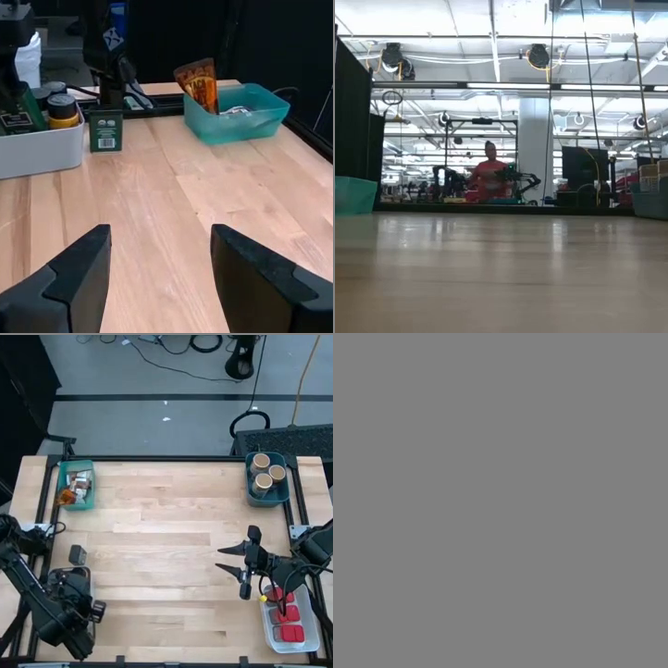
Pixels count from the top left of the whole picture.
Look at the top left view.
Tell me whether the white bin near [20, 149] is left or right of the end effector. left
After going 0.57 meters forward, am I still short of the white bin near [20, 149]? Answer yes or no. No.
